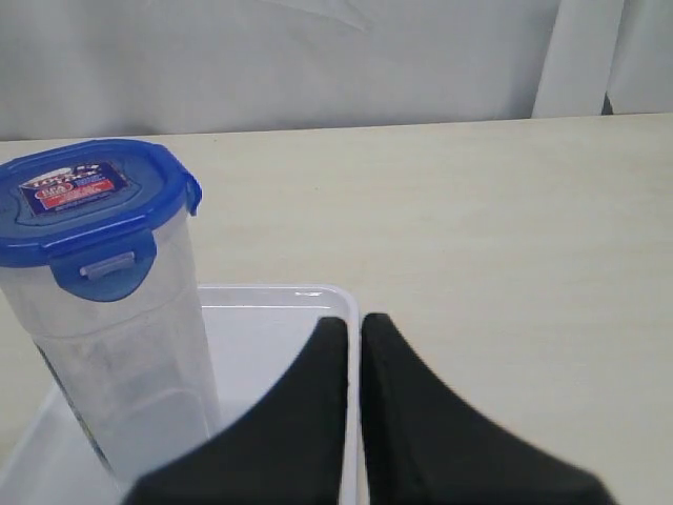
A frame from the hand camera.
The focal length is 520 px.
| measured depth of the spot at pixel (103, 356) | 8.2 inches. |
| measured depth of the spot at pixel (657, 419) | 12.6 inches. |
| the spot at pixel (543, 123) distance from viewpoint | 27.9 inches. |
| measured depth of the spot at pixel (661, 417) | 12.7 inches. |
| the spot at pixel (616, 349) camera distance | 14.5 inches. |
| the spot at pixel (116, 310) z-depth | 7.7 inches. |
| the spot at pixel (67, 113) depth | 27.4 inches. |
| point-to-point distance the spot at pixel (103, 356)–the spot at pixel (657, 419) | 12.5 inches. |
